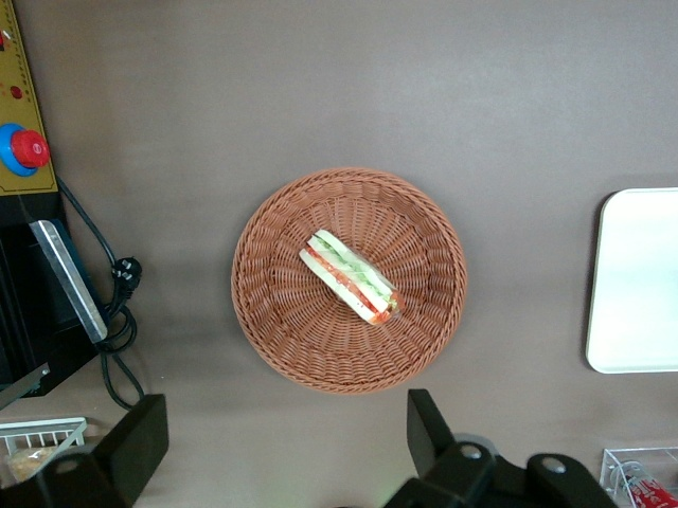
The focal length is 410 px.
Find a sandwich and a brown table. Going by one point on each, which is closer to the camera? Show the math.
Sandwich: pixel (350, 276), depth ≈ 46.5 cm
Brown table: pixel (318, 95), depth ≈ 51.9 cm
Depths: 46.5 < 51.9
Closer: sandwich
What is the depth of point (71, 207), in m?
0.546
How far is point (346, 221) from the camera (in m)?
0.542
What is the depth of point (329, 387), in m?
0.544
